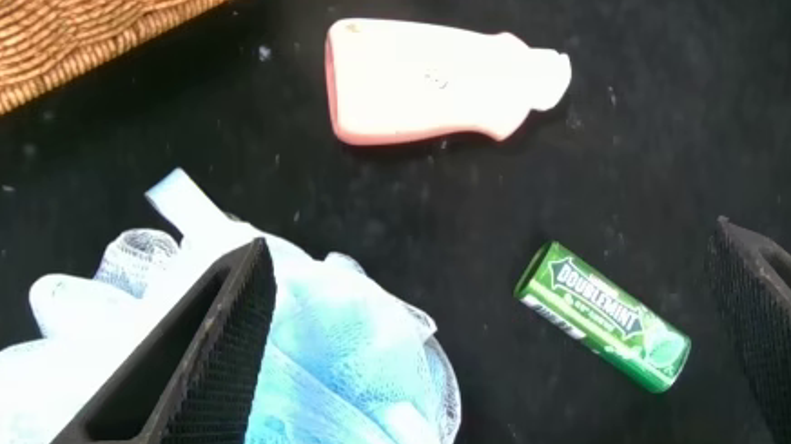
Not the length, the width: how wide is the green gum pack?
Answer:
About 3.0 centimeters
narrower than 7 centimeters, the pink bottle?
Answer:
Yep
What does the green gum pack measure lengthwise?
Answer:
About 8.3 centimeters
Distance of the light-blue bath pouf from the lens?
Answer:
About 13.4 centimeters
What is the distance between the light-blue bath pouf at (327, 417) and the pink bottle at (418, 82), measured point to point?
Answer:
About 16.3 centimeters
For this image, determine the depth of the green gum pack.
Answer:
About 25.9 centimeters
